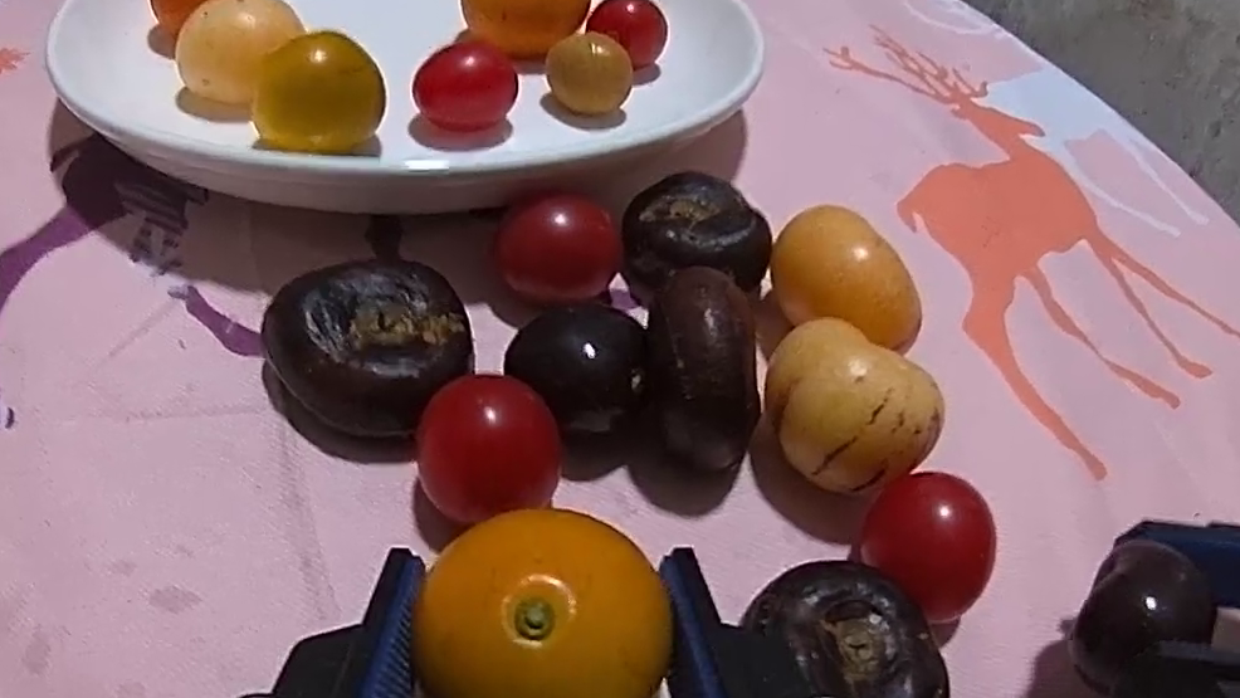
**Does the large dark wrinkled fruit near (x=364, y=340) measure less than 2 cm from side to side?**
No

**Say the depth of the large dark wrinkled fruit near (x=364, y=340). No need to be exact.**
16 cm

**From this vantage point, how far off is the red cherry tomato near (x=489, y=453)? No need to be exact.**
14 cm

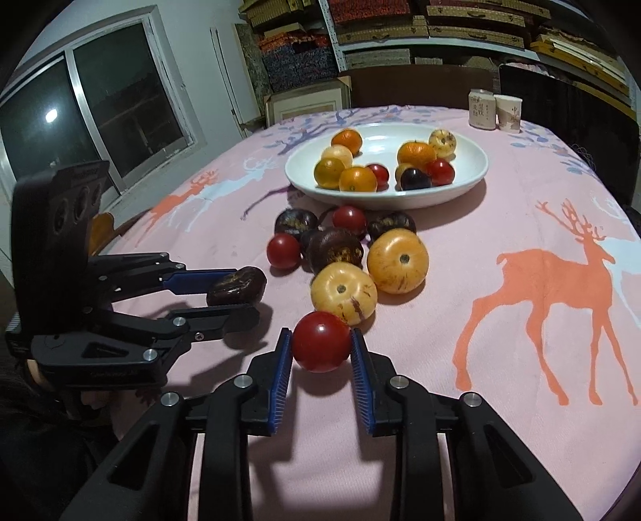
**Does the red tomato near (x=321, y=339) measure less than 1 cm from side to side?**
No

**Say the depth of the red tomato near (x=321, y=339). No need to be exact.**
11 cm

**From this vantage point, how far off is the orange near (x=357, y=178)? No need to be exact.**
22 cm

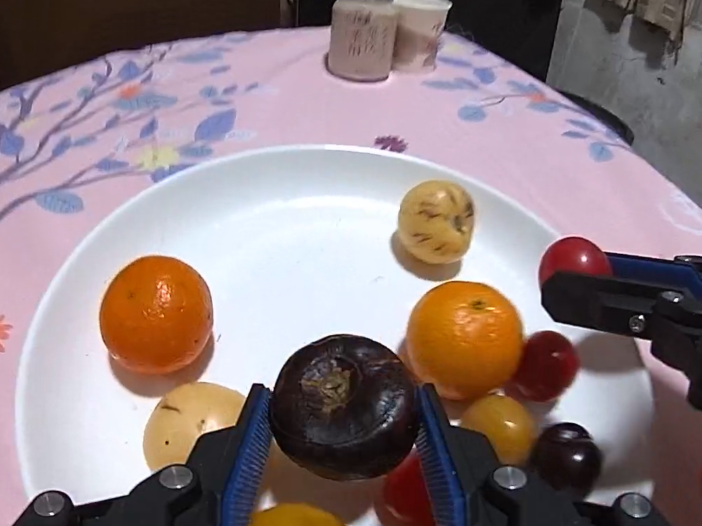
**Say the depth of the large dark wrinkled fruit near (x=341, y=405). No need to be exact.**
10 cm

**From this vantage point, how far off is the white plate? No need to be exact.**
23 cm

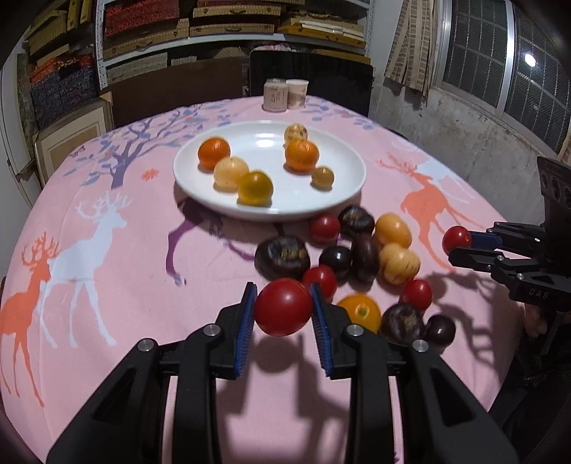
**Say the depth of the paper cup. No need to be exact.**
51 cm

**From this vantage point, how far off is the white plate? No need to be exact.**
35 cm

